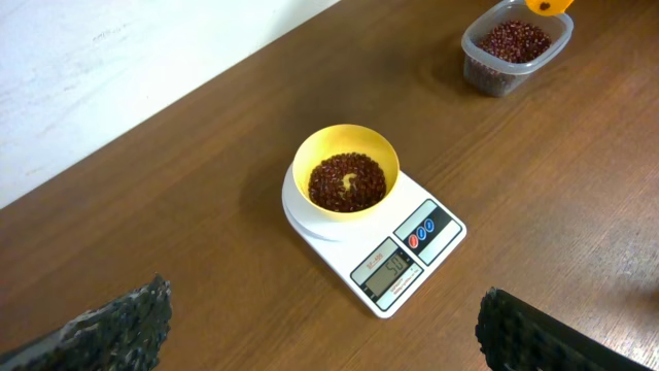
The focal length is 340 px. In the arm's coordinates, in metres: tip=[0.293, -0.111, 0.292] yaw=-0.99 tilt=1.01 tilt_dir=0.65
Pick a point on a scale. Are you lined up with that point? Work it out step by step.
Scale: pixel (383, 250)
Where the gripper would land if it went straight down: (357, 366)
Error right in the image ≈ 0.035 m
Error up in the image ≈ 0.119 m
Image right, in the arm's axes = (cos(yaw), sin(yaw)) = (cos(-0.99), sin(-0.99)) = (0.549, -0.836)
Image up, in the arm's axes = (-sin(yaw), cos(yaw)) = (0.836, 0.549)
Move = error right × image right + error up × image up = 0.035 × (0.549, -0.836) + 0.119 × (0.836, 0.549) = (0.119, 0.036) m
New position = tip + move = (0.293, -0.111) + (0.119, 0.036) = (0.412, -0.075) m
Length of the move = √(0.119² + 0.036²) = 0.124 m
Lined up (within 0.02 m)? 0.124 ≥ 0.02, so no
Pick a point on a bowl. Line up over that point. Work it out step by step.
Bowl: pixel (346, 138)
Where the gripper would land if it went straight down: (357, 366)
Error right in the image ≈ -0.004 m
Error up in the image ≈ 0.247 m
Image right, in the arm's axes = (cos(yaw), sin(yaw)) = (cos(-0.99), sin(-0.99)) = (0.549, -0.836)
Image up, in the arm's axes = (-sin(yaw), cos(yaw)) = (0.836, 0.549)
Move = error right × image right + error up × image up = -0.004 × (0.549, -0.836) + 0.247 × (0.836, 0.549) = (0.204, 0.139) m
New position = tip + move = (0.293, -0.111) + (0.204, 0.139) = (0.497, 0.028) m
Length of the move = √(0.204² + 0.139²) = 0.247 m
Lined up before moving (within 0.02 m)? 0.247 ≥ 0.02, so no
